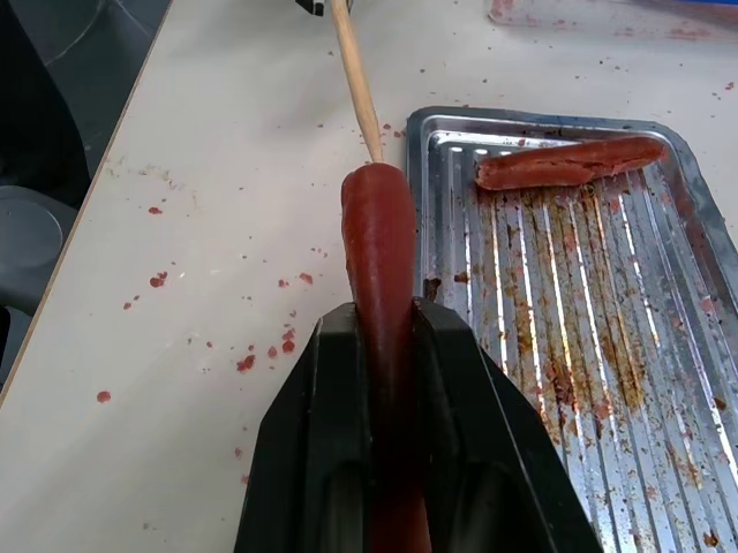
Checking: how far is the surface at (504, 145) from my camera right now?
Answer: Around 0.225 m
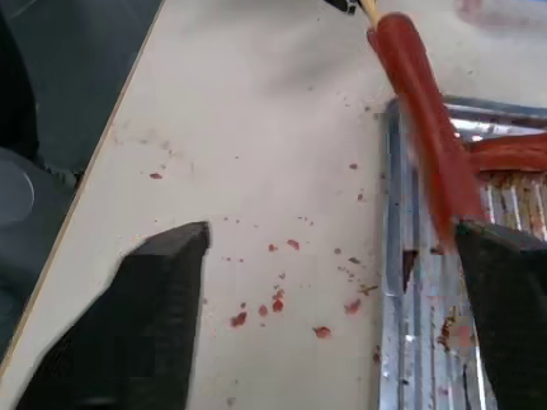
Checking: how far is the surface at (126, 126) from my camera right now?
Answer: Around 0.262 m
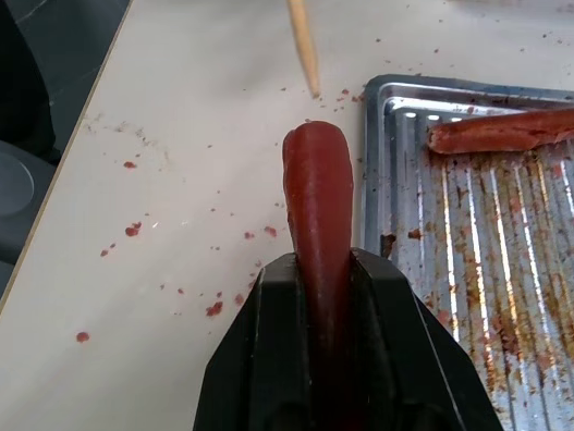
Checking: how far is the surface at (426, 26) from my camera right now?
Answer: Around 0.271 m
